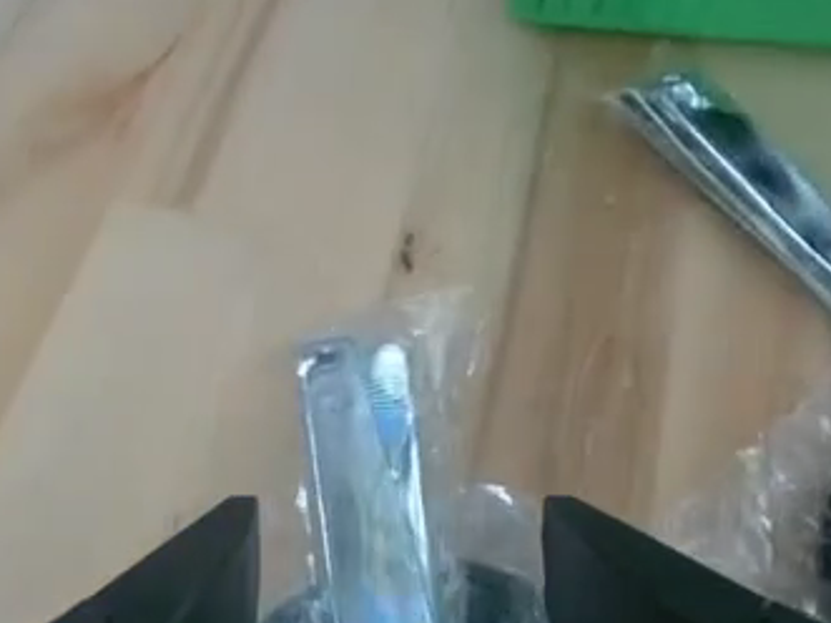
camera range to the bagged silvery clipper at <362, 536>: 6 inches
